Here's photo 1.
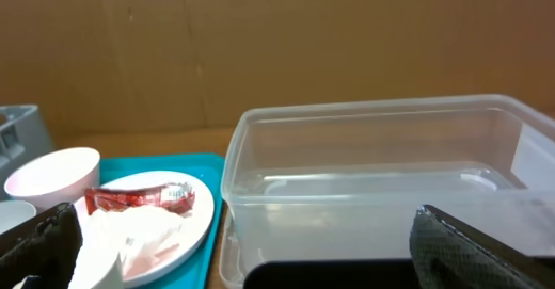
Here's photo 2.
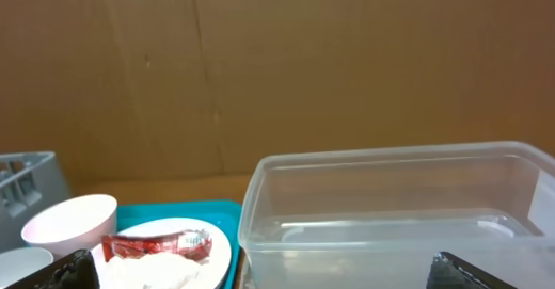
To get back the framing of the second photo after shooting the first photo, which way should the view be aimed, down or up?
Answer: up
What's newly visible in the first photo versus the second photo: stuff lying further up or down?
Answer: down
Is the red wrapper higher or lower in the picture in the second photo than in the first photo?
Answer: lower
